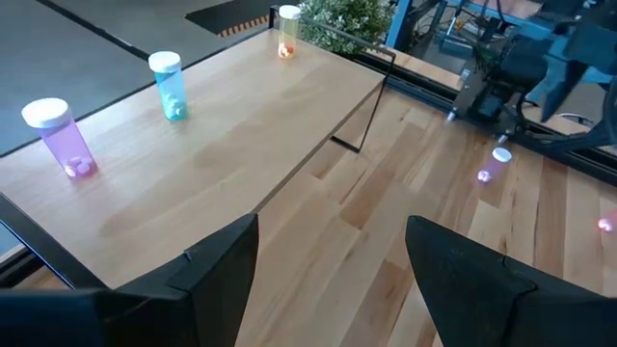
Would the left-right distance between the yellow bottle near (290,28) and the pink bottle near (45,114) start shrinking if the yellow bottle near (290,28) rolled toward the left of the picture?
yes
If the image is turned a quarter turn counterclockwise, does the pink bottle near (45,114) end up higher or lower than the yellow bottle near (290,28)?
lower
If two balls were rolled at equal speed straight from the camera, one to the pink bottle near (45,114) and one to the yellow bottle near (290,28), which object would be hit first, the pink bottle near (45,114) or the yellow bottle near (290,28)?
the pink bottle
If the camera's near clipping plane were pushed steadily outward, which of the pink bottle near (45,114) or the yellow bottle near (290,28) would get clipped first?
the pink bottle
